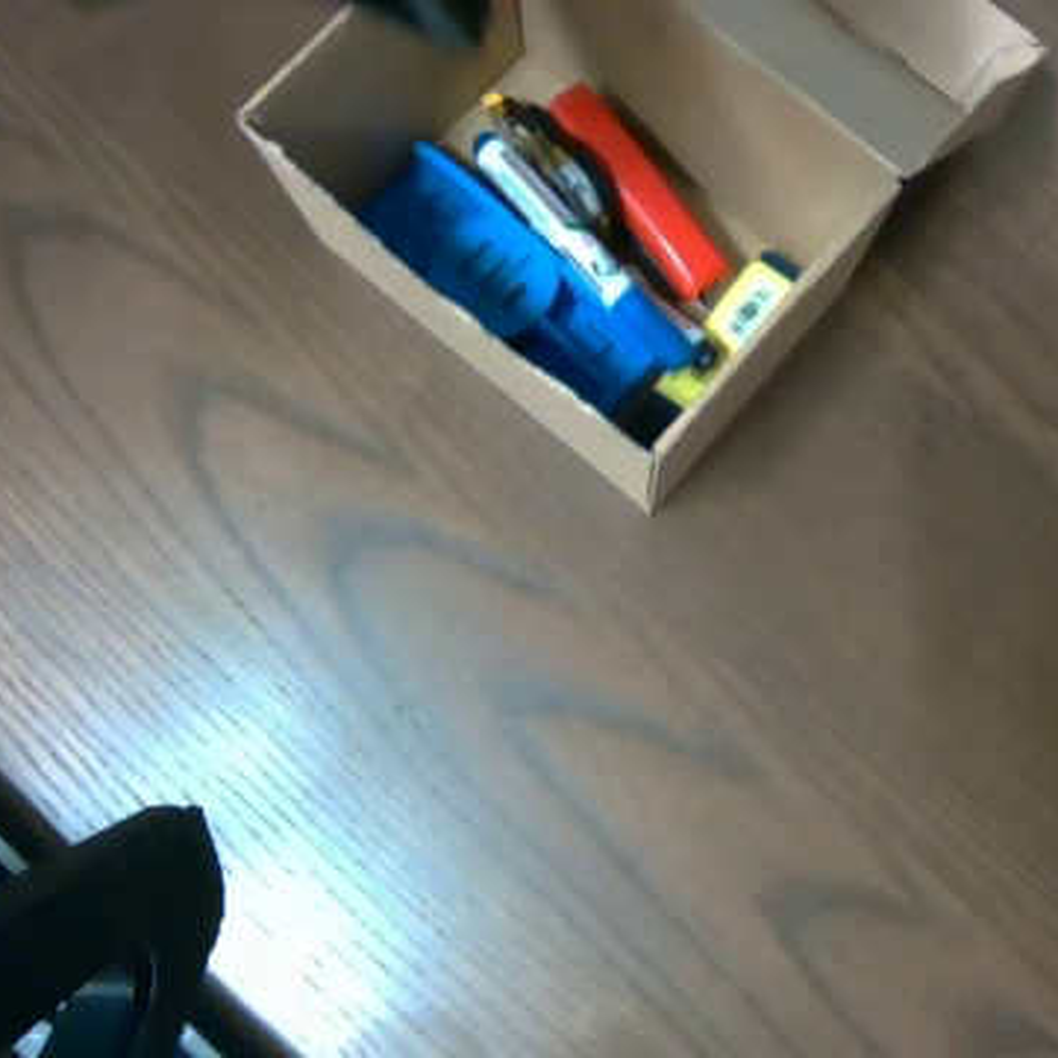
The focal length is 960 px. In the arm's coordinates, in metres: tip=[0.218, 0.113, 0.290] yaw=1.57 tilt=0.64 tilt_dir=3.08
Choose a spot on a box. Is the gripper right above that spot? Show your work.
Box: at (794, 98)
Going straight down, the gripper lands at: (629, 761)
Error right in the image ≈ 0.054 m
Error up in the image ≈ 0.231 m
Image right, in the arm's axes = (cos(yaw), sin(yaw)) = (cos(1.57), sin(1.57)) = (0.001, 1.000)
Image up, in the arm's axes = (-sin(yaw), cos(yaw)) = (-1.000, 0.001)
Move = error right · image right + error up · image up = 0.054 · (0.001, 1.000) + 0.231 · (-1.000, 0.001) = (-0.231, 0.054) m
Goal = tip + move = (0.218, 0.113) + (-0.231, 0.054) = (-0.013, 0.167) m
Distance to move = √((-0.231)² + 0.054²) = 0.237 m
Lined up (within 0.02 m)? 0.237 ≥ 0.02, so no
